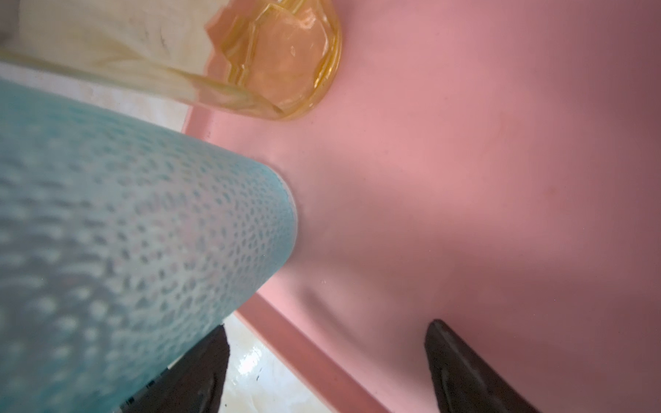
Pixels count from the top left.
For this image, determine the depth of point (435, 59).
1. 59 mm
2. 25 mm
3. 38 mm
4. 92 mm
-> 4. 92 mm
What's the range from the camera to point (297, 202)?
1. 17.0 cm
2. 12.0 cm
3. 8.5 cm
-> 2. 12.0 cm
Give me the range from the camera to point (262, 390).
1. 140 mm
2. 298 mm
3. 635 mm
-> 1. 140 mm
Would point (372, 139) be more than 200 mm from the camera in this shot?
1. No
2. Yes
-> 1. No
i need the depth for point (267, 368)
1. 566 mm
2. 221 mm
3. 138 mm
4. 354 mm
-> 3. 138 mm
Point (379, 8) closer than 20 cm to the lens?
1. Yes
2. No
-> 1. Yes
